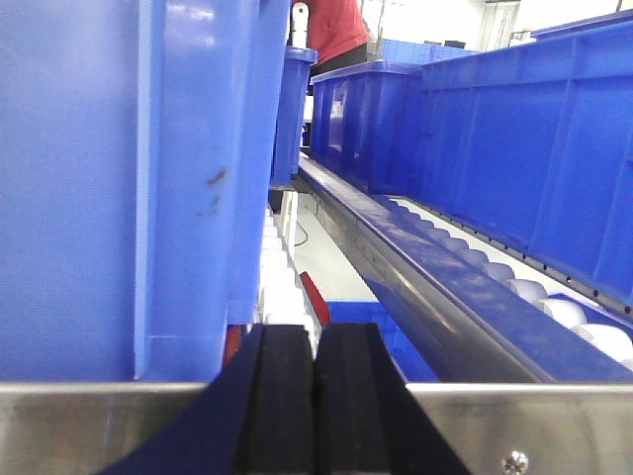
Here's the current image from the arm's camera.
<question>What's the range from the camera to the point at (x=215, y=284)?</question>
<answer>~191mm</answer>
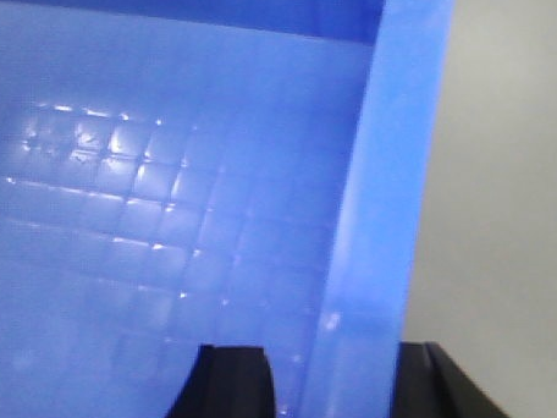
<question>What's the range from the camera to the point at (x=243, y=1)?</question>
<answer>~307mm</answer>
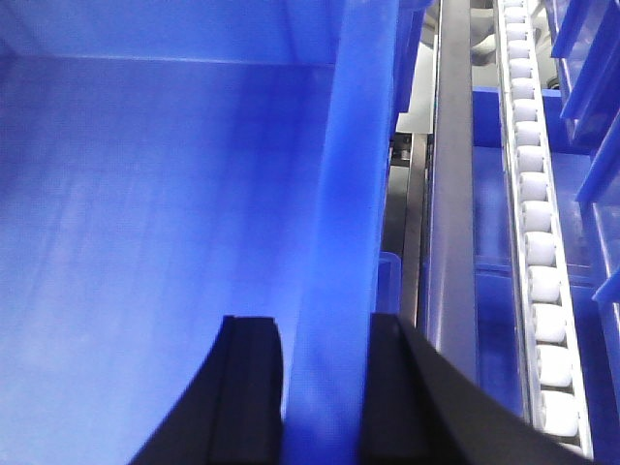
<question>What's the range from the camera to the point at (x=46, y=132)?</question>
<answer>~328mm</answer>
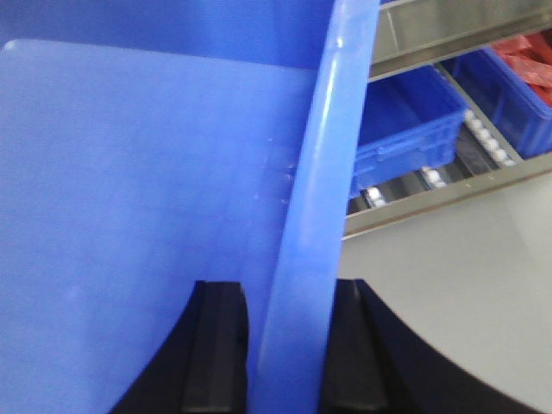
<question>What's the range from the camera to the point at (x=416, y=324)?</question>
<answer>~1072mm</answer>
